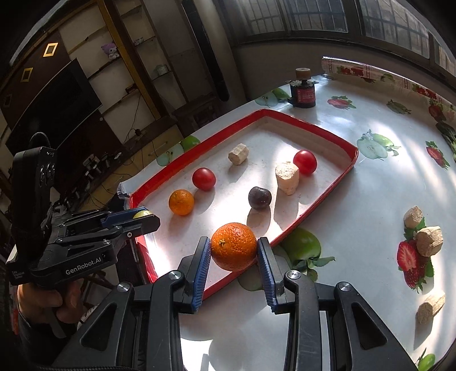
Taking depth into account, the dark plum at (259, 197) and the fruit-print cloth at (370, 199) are 14.7 cm apart.
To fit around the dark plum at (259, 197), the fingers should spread 2.7 cm.
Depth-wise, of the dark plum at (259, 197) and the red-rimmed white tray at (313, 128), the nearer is the dark plum.
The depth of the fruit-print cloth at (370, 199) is 17.3 cm.
